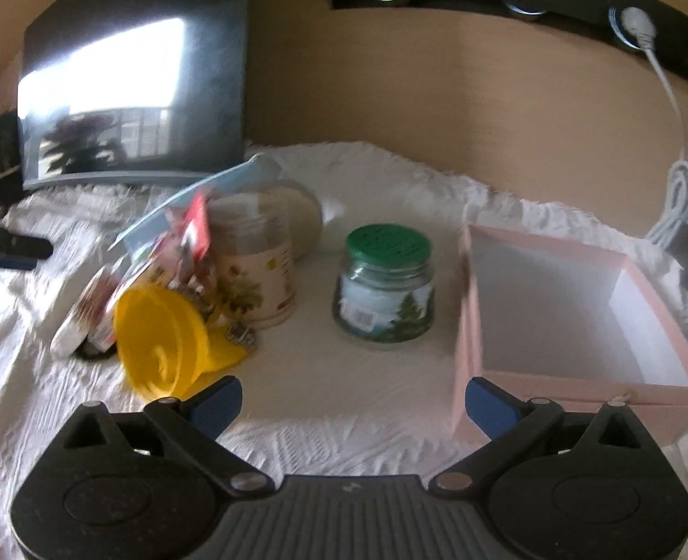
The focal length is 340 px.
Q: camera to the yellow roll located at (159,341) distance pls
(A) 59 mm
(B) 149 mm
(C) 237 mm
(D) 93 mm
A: (C) 237 mm
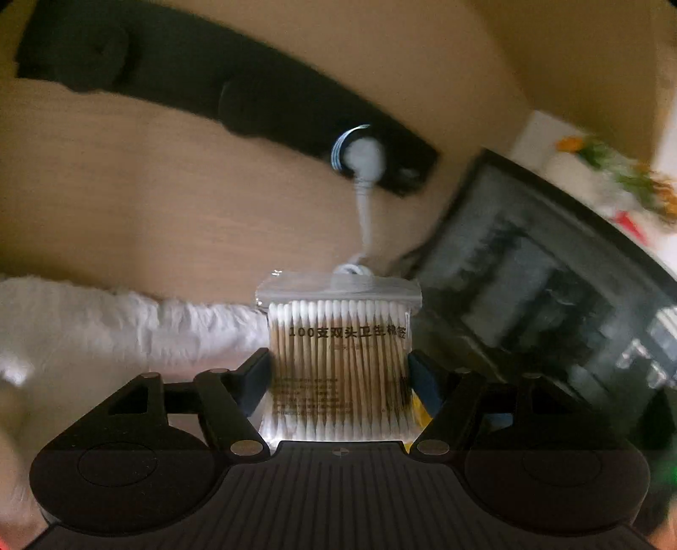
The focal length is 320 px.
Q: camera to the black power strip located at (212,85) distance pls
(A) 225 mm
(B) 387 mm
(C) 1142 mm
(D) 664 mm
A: (A) 225 mm
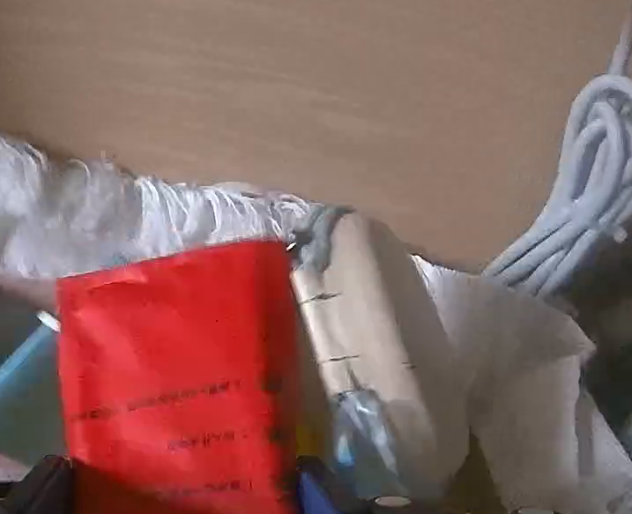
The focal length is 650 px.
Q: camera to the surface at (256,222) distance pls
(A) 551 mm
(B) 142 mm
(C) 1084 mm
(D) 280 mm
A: (D) 280 mm
